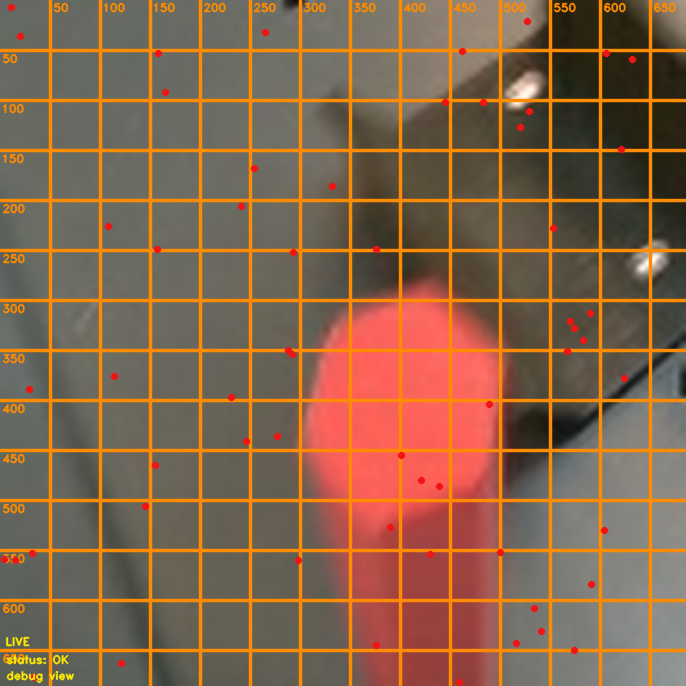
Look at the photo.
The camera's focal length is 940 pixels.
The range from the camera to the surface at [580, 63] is 0.360m.
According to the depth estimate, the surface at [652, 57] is 0.316m from the camera.
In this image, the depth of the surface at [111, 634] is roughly 0.287m.
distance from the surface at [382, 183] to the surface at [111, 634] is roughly 0.136m
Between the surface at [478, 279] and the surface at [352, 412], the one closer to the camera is the surface at [352, 412].
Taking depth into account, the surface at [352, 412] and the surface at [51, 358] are 0.227m apart.
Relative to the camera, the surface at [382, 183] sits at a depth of 0.318m.
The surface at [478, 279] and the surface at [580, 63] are 0.091m apart.
